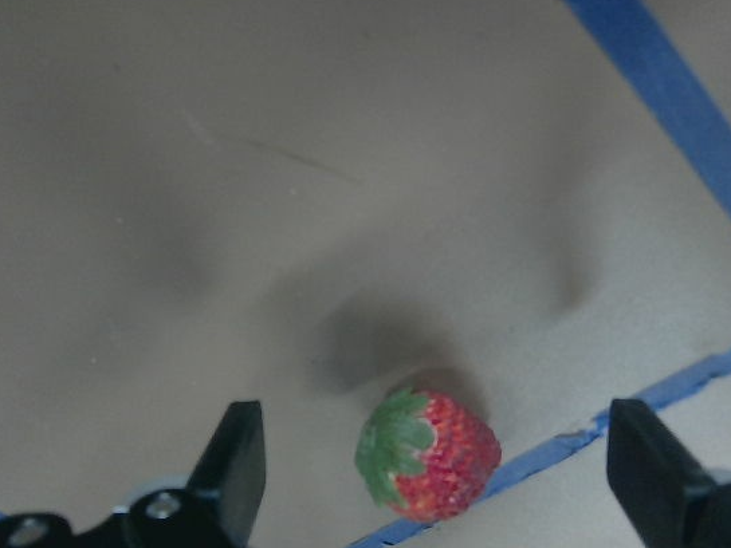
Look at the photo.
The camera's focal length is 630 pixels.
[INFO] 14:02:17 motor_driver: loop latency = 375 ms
Say how far the loose strawberry at pixel column 428, row 456 is from pixel column 475, row 15. No need to be exact. -> 10 cm
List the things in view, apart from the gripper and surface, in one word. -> Strawberry, tape
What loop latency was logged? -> The logged loop latency was 375 ms.
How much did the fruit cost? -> I can't tell the fruit's price from a photo.
Estimate the distance from the camera to pixel column 419, row 389. No need to be exact. -> 17 cm
What's the camera's distance to the loose strawberry at pixel column 428, row 456? No need to be exact. -> 15 cm
Check: pixel column 492, row 46 nearer than 20 cm to camera? -> yes
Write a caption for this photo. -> A red strawberry with a green leafy top lies between the dark jaws of a gripper, on a surface marked with blue strips.
